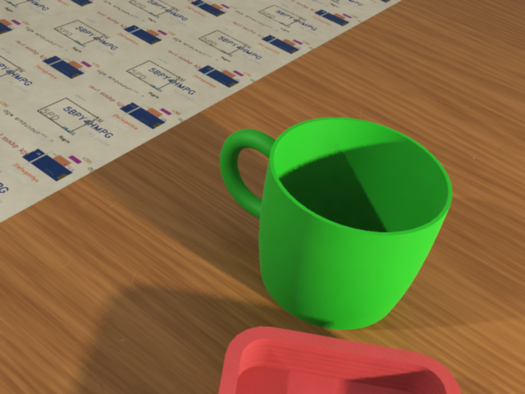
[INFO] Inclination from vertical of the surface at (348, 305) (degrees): 7
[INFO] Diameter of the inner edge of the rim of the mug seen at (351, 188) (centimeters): 8
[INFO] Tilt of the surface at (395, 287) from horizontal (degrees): 85
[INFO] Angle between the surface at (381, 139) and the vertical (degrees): 0
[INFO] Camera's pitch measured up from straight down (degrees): 50
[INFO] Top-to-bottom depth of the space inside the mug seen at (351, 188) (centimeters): 7
